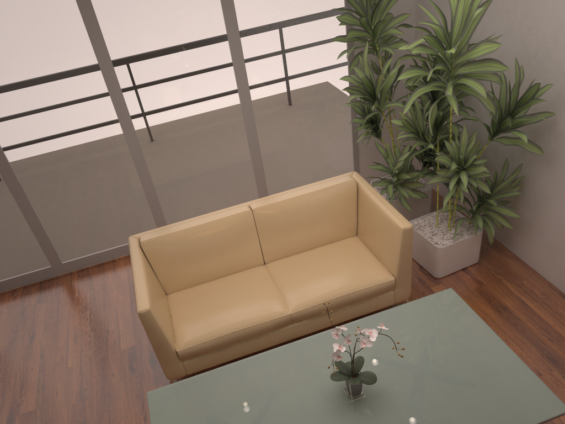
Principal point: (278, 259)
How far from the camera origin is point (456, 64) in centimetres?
283

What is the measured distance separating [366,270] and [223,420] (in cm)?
149

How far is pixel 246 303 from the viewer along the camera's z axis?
3278mm

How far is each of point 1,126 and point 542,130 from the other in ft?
12.9

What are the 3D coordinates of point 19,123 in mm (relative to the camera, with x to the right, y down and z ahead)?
(-2004, -1046, 3764)

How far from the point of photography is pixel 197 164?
4396 mm

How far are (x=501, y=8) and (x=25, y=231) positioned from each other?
4.10 metres

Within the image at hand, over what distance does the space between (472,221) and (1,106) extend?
3.71 m

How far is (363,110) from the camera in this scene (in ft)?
13.1

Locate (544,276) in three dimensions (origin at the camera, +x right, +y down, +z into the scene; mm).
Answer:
(2000, 128, 3664)

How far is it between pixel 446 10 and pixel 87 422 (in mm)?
4035

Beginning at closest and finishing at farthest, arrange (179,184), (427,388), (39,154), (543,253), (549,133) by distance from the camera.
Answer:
1. (427,388)
2. (549,133)
3. (543,253)
4. (39,154)
5. (179,184)

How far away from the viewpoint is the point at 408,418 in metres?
2.29

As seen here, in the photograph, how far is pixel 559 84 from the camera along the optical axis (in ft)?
9.88

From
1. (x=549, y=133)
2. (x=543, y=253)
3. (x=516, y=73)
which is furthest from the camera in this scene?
(x=543, y=253)

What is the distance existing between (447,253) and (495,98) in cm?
120

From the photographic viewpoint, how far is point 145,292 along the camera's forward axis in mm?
2932

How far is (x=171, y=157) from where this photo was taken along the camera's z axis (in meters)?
4.29

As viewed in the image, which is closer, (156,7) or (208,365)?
(208,365)

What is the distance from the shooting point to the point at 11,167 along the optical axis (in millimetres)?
3921

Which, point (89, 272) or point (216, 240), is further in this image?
point (89, 272)

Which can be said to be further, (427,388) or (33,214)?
(33,214)

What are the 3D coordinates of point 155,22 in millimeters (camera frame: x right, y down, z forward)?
(-925, -1783, 3666)
